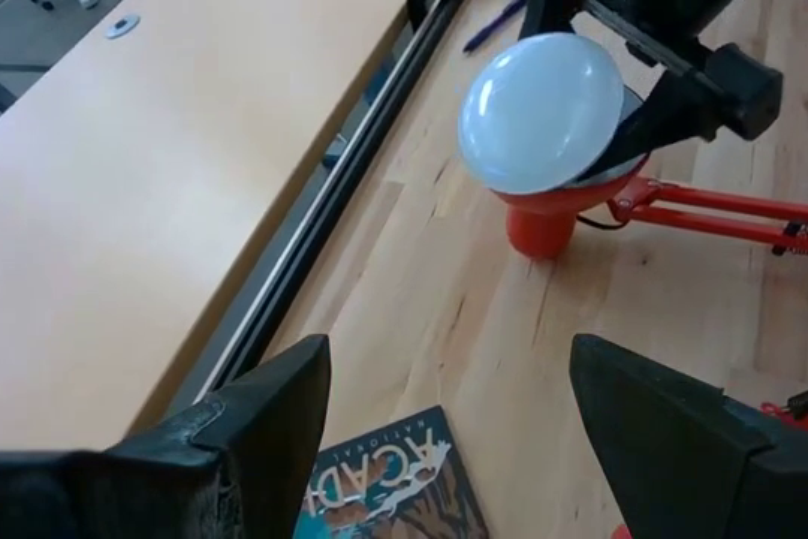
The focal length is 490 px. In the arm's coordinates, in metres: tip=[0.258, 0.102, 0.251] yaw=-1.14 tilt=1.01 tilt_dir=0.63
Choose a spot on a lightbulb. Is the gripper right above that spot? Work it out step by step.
Lightbulb: at (545, 111)
Where the gripper would land: (549, 530)
Error right in the image: about 0.041 m
Error up in the image: about 0.182 m
Image right, in the arm's axes = (cos(yaw), sin(yaw)) = (cos(-1.14), sin(-1.14)) = (0.418, -0.909)
Image up, in the arm's axes = (-sin(yaw), cos(yaw)) = (0.909, 0.418)
Move = error right * image right + error up * image up = 0.041 * (0.418, -0.909) + 0.182 * (0.909, 0.418) = (0.183, 0.039) m
New position = tip + move = (0.258, 0.102) + (0.183, 0.039) = (0.441, 0.141) m
Distance to move = sqrt(0.183^2 + 0.039^2) = 0.187 m
Lined up (within 0.02 m)? 0.187 >= 0.02, so no
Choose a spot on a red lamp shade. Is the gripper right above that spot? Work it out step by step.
Red lamp shade: at (552, 211)
Where the gripper would land: (549, 530)
Error right in the image: about 0.038 m
Error up in the image: about 0.165 m
Image right, in the arm's axes = (cos(yaw), sin(yaw)) = (cos(-1.14), sin(-1.14)) = (0.418, -0.909)
Image up, in the arm's axes = (-sin(yaw), cos(yaw)) = (0.909, 0.418)
Move = error right * image right + error up * image up = 0.038 * (0.418, -0.909) + 0.165 * (0.909, 0.418) = (0.166, 0.034) m
New position = tip + move = (0.258, 0.102) + (0.166, 0.034) = (0.424, 0.136) m
Distance to move = sqrt(0.166^2 + 0.034^2) = 0.169 m
Lined up (within 0.02 m)? 0.169 >= 0.02, so no
